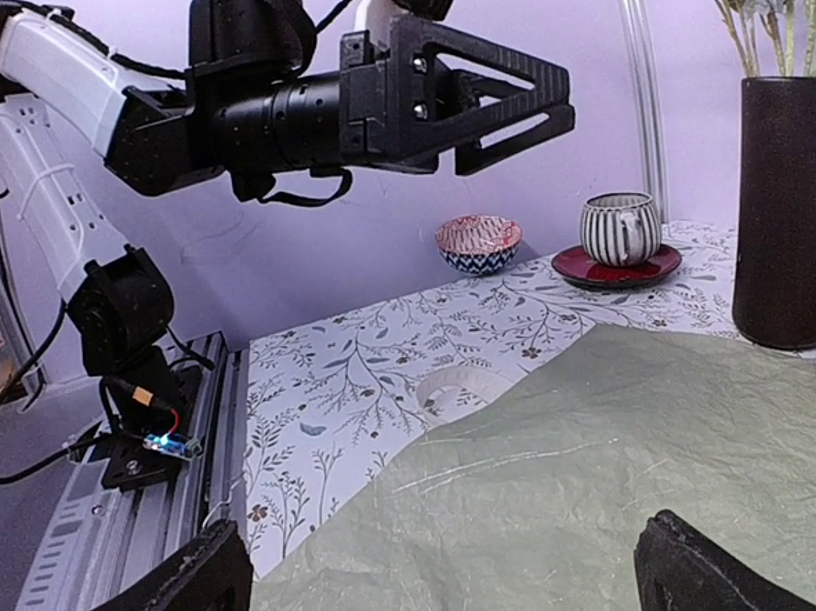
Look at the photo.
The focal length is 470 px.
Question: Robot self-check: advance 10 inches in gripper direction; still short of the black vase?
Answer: No

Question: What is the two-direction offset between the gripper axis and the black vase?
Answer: Right 10.2 inches / up 1.3 inches

